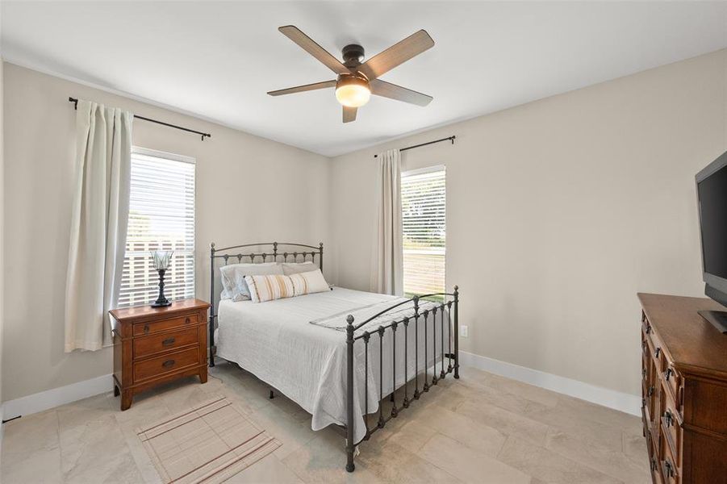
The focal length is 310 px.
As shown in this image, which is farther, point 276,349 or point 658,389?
point 276,349

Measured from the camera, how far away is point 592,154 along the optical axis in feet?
8.63

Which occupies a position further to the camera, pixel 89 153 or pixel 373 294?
pixel 373 294

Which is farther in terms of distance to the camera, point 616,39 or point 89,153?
point 89,153

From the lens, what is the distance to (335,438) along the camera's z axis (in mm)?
2135

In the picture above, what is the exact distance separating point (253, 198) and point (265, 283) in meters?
1.24

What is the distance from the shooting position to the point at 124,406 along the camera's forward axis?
246 cm

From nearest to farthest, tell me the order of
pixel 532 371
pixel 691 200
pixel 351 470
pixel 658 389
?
pixel 658 389 → pixel 351 470 → pixel 691 200 → pixel 532 371

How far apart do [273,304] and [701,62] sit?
13.0 ft

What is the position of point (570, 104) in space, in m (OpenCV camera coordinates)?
(1.86, -1.23, 2.74)

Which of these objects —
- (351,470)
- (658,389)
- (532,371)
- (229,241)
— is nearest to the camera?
(658,389)

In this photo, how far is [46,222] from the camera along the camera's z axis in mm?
2502

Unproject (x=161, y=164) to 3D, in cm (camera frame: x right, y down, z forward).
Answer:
(-208, -79, 314)

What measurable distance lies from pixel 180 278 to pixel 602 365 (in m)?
4.10

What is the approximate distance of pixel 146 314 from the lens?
8.43ft

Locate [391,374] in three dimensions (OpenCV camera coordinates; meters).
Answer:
(0.22, 1.02, 2.34)

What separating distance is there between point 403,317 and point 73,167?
10.1ft

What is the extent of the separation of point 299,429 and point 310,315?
837 millimetres

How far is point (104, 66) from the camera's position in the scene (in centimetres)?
237

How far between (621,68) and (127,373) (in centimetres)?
461

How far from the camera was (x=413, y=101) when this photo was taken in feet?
7.57

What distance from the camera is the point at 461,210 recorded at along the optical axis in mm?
3436

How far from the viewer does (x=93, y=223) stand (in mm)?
2613
